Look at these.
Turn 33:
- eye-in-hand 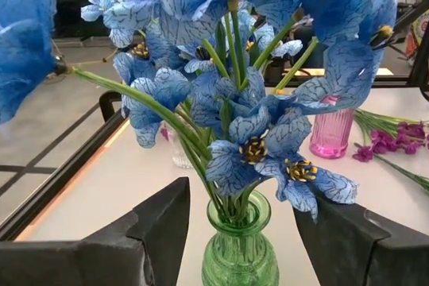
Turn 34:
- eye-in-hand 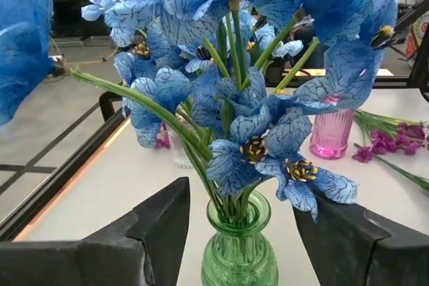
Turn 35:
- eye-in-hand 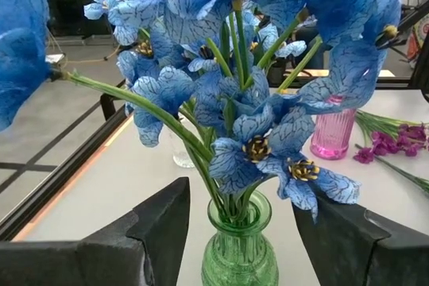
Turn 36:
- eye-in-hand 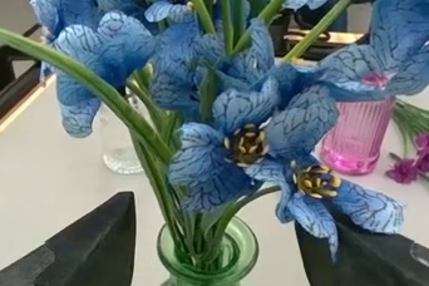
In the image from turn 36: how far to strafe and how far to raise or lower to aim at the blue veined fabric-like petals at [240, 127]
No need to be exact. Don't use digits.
right: zero inches; up: one inch
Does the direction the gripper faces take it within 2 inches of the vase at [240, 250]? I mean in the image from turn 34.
no
